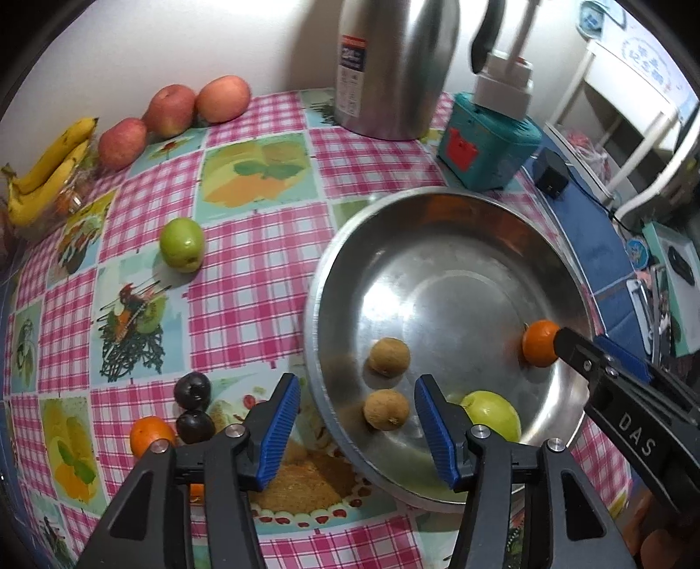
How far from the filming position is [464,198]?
192mm

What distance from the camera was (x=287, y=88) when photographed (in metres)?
0.29

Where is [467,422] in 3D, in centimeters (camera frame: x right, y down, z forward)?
(3.8, 3.9, 7.9)

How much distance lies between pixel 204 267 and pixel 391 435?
0.18 metres

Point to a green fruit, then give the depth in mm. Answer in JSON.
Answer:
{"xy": [492, 416], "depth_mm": 134}

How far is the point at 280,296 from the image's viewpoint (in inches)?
7.27

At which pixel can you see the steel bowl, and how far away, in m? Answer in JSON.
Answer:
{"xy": [467, 314], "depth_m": 0.193}

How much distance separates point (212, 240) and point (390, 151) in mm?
200

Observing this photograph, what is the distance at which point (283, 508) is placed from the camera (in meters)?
0.14

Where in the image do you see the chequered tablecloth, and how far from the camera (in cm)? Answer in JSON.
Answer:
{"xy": [245, 315], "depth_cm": 17.8}

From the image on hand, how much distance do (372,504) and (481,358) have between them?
130mm

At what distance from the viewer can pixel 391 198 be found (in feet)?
0.60

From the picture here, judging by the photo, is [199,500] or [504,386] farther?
[504,386]

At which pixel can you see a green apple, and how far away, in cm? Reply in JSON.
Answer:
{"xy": [182, 245], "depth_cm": 15.8}

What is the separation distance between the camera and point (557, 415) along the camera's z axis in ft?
0.52

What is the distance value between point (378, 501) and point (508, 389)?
125 millimetres

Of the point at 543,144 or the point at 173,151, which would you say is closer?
the point at 173,151

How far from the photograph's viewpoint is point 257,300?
0.18 metres

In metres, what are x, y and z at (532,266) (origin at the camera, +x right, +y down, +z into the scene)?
(0.160, -0.037, 0.201)

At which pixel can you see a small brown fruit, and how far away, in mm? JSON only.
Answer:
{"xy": [386, 409], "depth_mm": 143}

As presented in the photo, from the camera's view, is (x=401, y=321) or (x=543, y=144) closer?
(x=401, y=321)

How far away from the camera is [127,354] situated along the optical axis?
0.16 metres

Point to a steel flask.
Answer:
(393,65)
